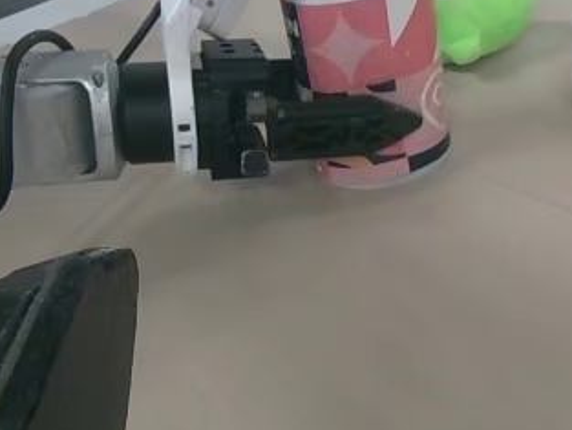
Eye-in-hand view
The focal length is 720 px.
The green plush toy at (487,10) is how far from the camera? approx. 41.4 centimetres
Pixel (132,129) is how far from the camera? approx. 31.7 centimetres
Pixel (53,418) is how far from the camera? approx. 6.7 centimetres
Pixel (307,105) is how far from the camera? approx. 31.5 centimetres
Pixel (26,425) is how far from the camera? approx. 6.1 centimetres
Pixel (298,119) is how far from the camera? approx. 31.2 centimetres
What's the camera's distance to pixel (180,370)? approx. 27.3 centimetres
Any idea how far the green plush toy at (487,10) is from pixel (307,105)? approx. 16.3 centimetres
